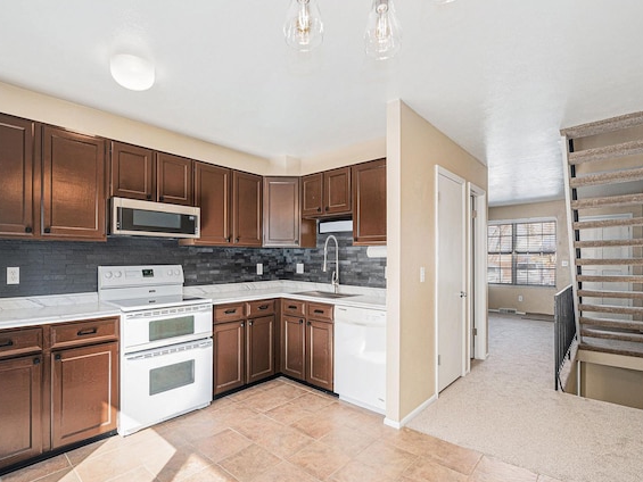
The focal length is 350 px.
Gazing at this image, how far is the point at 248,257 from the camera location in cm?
424

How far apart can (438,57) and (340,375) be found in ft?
8.54

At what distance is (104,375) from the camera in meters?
2.44

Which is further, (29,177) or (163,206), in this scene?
(163,206)

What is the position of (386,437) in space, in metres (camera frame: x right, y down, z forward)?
(0.47, 1.43, 2.56)

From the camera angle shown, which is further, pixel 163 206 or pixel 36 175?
pixel 163 206

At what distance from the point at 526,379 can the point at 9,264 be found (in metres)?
4.85

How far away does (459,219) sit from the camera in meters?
3.72

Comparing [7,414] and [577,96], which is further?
[577,96]

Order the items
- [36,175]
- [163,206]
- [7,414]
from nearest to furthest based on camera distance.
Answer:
[7,414]
[36,175]
[163,206]

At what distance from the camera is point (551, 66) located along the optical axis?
2268mm

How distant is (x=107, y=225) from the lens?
281cm

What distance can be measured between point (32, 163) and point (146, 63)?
1.13m

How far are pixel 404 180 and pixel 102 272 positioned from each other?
264 cm

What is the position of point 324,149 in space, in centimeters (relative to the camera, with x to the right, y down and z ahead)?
(3, -103, 398)

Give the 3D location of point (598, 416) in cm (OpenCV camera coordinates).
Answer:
(227, 145, 294)

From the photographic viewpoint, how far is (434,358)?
10.5 ft

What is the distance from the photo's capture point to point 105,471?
82.9 inches

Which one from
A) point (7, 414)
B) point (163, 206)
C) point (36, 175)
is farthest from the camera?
point (163, 206)

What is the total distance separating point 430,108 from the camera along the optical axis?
114 inches

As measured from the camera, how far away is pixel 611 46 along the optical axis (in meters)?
2.06

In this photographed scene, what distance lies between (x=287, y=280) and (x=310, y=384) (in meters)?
1.45

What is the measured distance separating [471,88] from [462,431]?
2520mm
